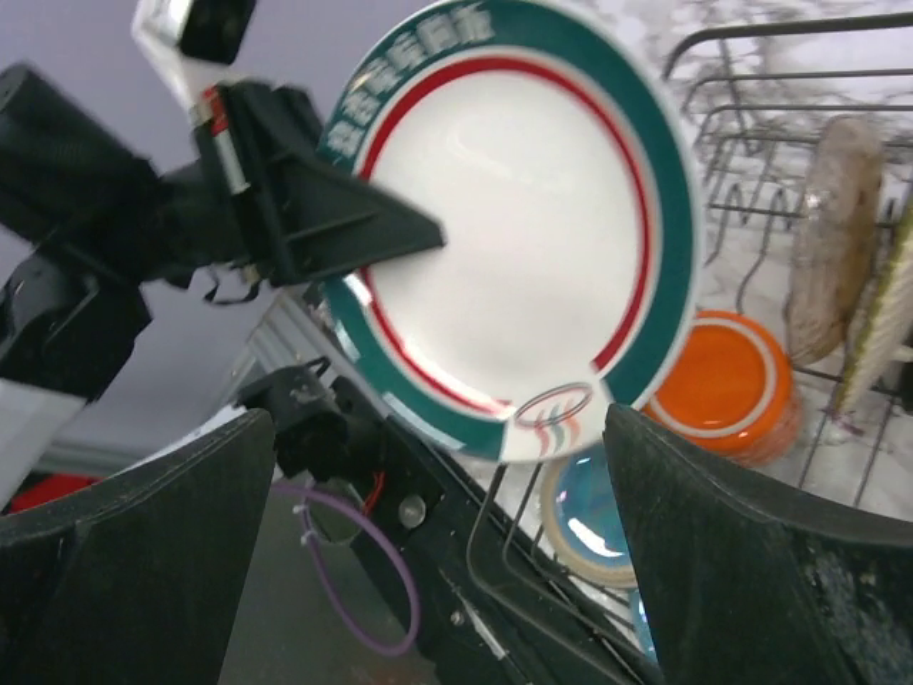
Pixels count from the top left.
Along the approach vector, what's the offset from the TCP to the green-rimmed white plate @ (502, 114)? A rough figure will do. 148 millimeters
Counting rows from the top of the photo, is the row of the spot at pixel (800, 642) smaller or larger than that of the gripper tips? larger
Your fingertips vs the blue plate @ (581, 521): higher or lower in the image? higher
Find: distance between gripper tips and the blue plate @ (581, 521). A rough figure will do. 180 millimeters
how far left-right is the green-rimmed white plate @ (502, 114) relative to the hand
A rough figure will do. 25 millimeters right
